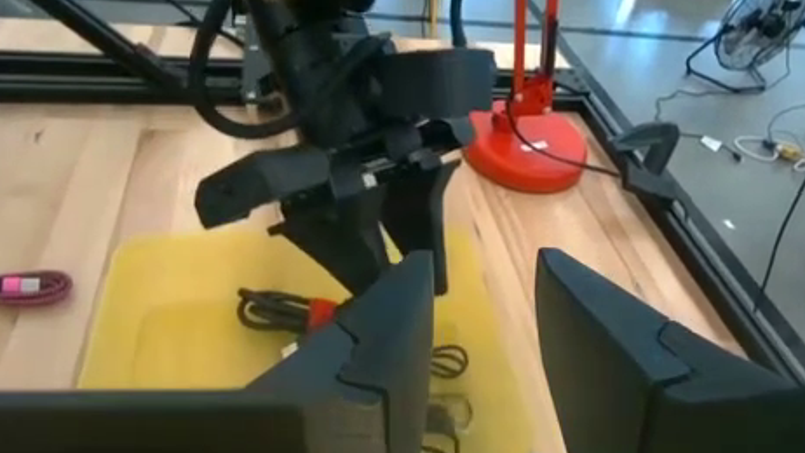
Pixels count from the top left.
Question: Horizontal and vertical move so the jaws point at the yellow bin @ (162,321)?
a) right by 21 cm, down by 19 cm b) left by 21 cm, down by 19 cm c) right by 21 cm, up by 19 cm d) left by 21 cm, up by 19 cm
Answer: b)

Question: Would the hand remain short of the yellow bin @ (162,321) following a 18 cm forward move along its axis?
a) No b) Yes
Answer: b)

